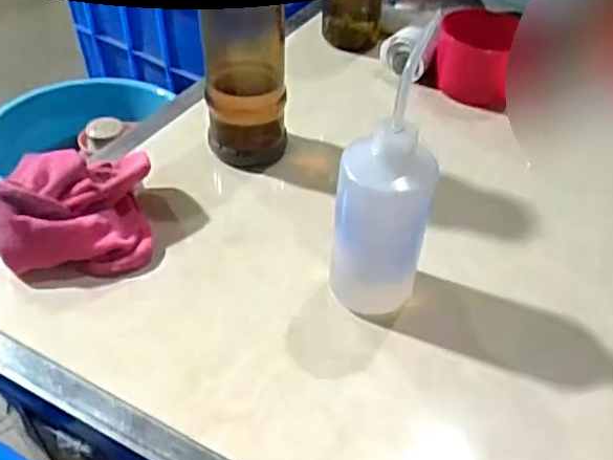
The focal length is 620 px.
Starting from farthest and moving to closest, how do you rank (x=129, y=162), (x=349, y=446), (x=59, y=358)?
(x=129, y=162), (x=59, y=358), (x=349, y=446)

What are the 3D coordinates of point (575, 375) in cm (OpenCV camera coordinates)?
(21.0, 11.4, 46.9)

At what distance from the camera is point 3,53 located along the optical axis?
5.227 feet

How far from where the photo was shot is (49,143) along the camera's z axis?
1175mm

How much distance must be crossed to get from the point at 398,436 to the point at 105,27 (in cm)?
124.1

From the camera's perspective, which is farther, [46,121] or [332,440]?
[46,121]

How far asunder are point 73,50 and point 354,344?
1.38 m

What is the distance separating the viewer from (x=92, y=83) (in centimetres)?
117.0

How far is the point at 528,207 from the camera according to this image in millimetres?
617

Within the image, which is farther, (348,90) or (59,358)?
(348,90)

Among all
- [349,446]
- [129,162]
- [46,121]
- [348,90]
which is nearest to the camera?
[349,446]

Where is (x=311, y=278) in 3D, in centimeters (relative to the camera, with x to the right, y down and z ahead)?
(0.5, 4.1, 53.3)

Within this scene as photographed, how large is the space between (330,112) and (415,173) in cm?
29.5

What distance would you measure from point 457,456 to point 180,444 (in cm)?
18.9

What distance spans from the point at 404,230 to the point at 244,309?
149mm

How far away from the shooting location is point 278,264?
21.38 inches

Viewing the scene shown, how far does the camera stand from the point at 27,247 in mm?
513

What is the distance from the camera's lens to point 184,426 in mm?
439

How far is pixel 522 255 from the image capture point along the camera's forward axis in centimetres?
57.9

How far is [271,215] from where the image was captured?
1.902ft

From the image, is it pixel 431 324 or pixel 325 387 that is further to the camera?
pixel 431 324

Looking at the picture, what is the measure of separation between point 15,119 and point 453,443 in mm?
1033

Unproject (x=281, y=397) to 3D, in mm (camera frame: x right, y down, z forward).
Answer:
(-18, 121, 454)
